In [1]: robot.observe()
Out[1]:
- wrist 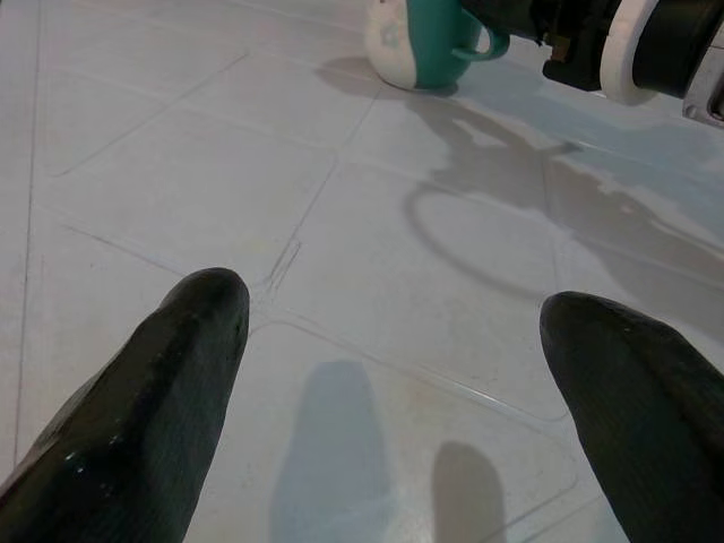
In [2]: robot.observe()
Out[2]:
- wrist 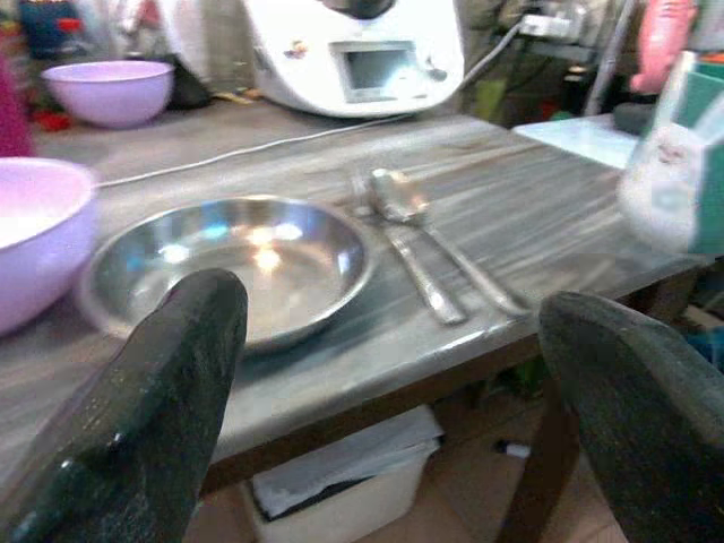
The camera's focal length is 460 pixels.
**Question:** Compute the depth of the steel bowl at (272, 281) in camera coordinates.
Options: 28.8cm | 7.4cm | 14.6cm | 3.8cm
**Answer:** 28.8cm

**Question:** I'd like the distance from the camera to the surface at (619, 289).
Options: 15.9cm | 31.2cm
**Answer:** 31.2cm

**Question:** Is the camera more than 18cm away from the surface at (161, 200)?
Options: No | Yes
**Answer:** Yes

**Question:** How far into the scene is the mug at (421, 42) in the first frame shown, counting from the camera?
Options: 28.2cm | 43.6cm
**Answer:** 28.2cm

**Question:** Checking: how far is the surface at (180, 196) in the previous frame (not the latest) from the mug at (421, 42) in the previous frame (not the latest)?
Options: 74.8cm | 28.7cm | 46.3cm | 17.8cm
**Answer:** 17.8cm

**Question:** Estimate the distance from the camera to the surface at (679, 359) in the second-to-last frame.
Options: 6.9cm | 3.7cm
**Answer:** 6.9cm

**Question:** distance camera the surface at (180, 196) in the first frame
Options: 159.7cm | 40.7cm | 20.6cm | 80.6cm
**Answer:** 20.6cm

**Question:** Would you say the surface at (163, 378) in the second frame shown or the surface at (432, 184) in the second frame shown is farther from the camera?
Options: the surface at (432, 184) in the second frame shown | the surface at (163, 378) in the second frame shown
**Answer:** the surface at (432, 184) in the second frame shown

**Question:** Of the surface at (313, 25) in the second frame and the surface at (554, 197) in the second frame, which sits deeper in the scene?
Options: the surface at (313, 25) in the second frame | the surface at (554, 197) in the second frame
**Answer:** the surface at (313, 25) in the second frame

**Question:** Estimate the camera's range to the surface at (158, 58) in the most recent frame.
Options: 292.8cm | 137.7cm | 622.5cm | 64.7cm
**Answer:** 64.7cm

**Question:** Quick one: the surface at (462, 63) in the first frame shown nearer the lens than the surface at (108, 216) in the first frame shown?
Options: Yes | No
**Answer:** No

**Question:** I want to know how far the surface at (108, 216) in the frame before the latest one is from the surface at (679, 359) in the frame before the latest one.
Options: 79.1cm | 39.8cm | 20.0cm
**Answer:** 20.0cm

